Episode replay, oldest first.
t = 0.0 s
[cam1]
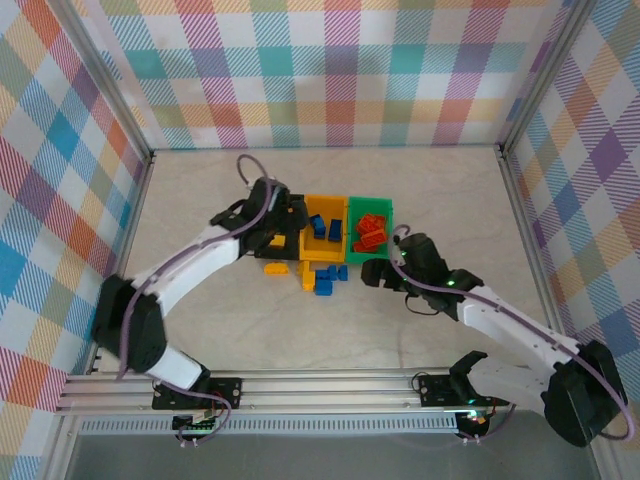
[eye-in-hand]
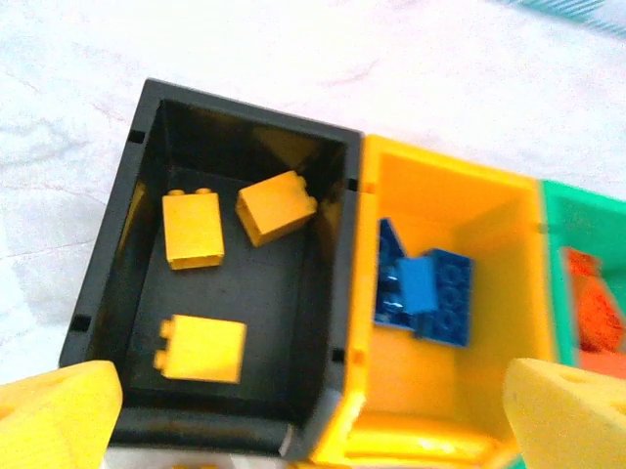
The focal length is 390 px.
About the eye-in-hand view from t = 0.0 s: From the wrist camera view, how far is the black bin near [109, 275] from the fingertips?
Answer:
11.4 cm
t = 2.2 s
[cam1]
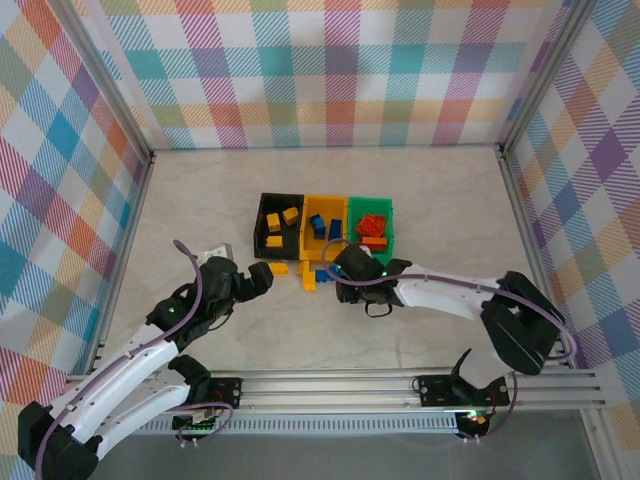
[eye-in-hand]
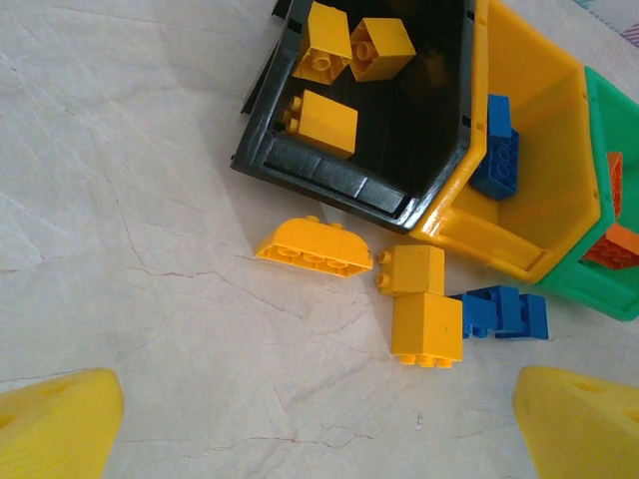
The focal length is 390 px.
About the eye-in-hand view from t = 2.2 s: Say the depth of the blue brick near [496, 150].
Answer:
32.4 cm
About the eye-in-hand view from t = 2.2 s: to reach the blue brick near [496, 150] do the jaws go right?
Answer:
Yes
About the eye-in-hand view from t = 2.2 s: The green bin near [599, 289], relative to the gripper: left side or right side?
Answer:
Right
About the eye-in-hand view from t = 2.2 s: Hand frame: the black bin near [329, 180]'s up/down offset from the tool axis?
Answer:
0.4 cm up
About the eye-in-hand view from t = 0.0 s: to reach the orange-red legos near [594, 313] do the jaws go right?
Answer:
Yes
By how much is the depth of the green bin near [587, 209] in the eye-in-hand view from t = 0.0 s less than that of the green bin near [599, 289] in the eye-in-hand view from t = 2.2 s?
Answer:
5.8 cm
